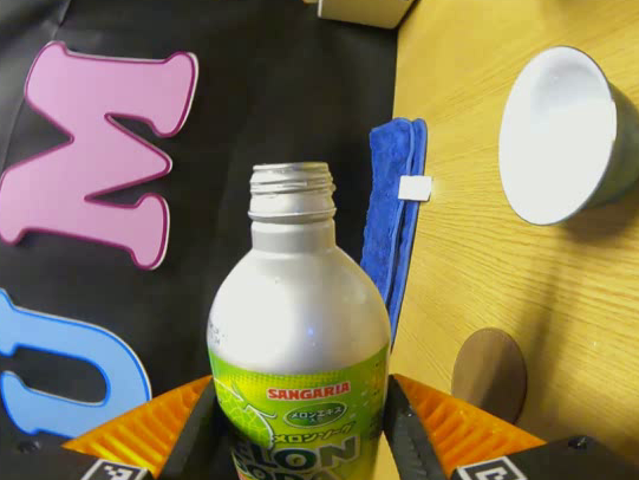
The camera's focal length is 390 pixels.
| the spot at (171,378) camera distance | 0.494 m |
| point-to-point distance the spot at (171,378)–the spot at (98,309) | 0.156 m |
| the spot at (98,309) camera range | 0.463 m |
| the spot at (103,458) distance to camera | 0.069 m |
